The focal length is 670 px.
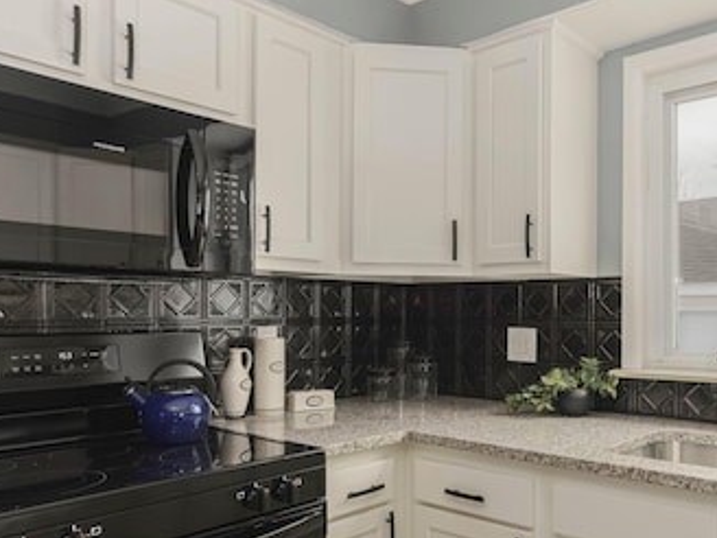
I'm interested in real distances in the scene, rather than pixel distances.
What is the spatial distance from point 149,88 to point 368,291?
1.20 meters

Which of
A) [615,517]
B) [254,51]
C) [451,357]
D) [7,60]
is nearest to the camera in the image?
[615,517]

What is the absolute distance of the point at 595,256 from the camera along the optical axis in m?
2.30

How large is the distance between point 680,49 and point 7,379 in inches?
87.5

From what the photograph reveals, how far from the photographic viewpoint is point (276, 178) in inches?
87.8

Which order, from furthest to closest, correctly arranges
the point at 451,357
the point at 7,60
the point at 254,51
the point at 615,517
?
1. the point at 451,357
2. the point at 254,51
3. the point at 7,60
4. the point at 615,517

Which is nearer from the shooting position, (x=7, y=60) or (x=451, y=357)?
(x=7, y=60)

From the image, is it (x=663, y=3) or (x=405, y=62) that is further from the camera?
(x=405, y=62)

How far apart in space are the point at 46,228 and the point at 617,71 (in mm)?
1848

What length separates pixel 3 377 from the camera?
1.87 metres

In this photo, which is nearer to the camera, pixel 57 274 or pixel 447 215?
pixel 57 274

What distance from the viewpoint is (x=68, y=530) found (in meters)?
1.28

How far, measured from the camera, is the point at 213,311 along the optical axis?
2361mm

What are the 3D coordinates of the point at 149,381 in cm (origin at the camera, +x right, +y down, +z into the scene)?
(-56, 32, 196)

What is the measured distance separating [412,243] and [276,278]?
53cm

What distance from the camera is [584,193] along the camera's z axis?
2287mm

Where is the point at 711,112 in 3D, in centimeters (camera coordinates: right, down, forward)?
(120, -53, 215)

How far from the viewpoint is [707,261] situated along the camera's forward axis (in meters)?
2.11

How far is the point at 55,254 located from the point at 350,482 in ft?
3.01

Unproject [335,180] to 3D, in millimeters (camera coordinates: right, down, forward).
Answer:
(-63, -301, 2398)

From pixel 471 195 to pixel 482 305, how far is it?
0.49 m

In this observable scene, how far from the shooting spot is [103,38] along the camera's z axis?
6.26 ft

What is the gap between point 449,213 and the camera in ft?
7.85
